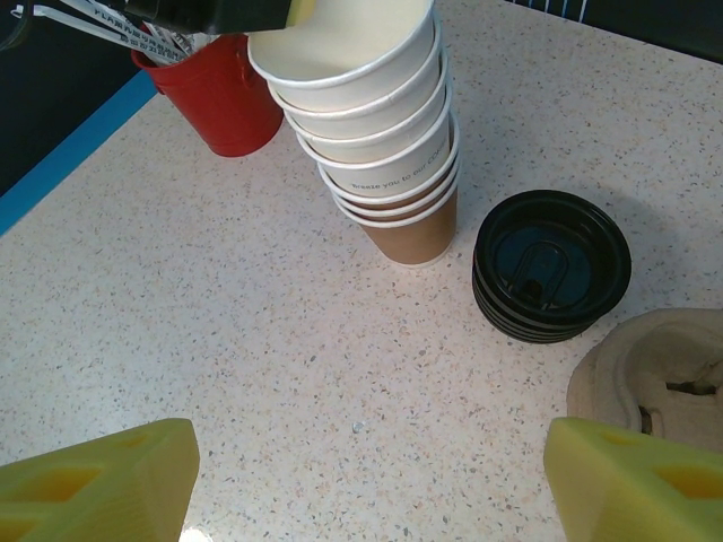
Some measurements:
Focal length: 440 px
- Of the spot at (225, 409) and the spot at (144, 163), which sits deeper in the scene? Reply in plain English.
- Out of the spot at (225, 409) and the spot at (144, 163), the one further from the camera is the spot at (144, 163).
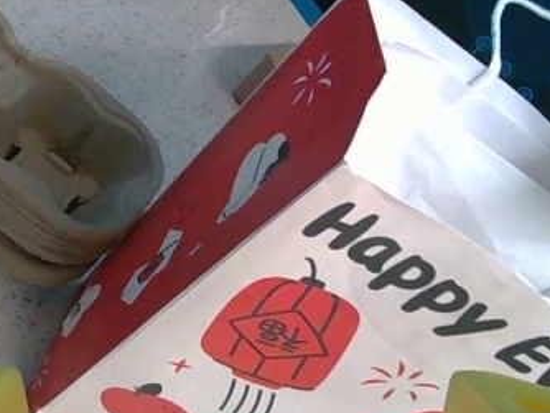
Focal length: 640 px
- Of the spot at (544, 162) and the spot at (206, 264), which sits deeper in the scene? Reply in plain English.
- Out of the spot at (544, 162) and the spot at (206, 264), the one further from the camera is the spot at (544, 162).
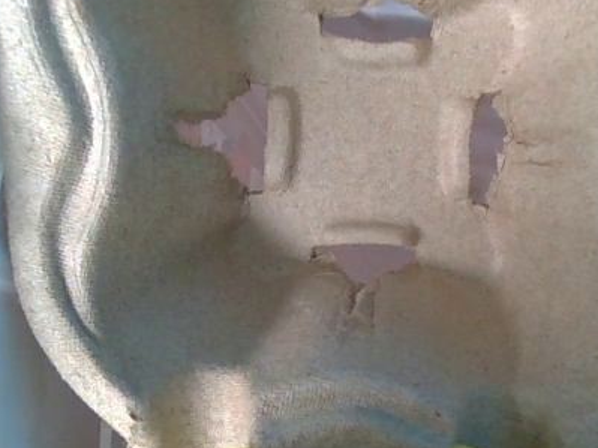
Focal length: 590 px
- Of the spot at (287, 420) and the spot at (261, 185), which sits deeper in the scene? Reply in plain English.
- Out of the spot at (287, 420) and the spot at (261, 185), the one further from the camera is the spot at (261, 185).
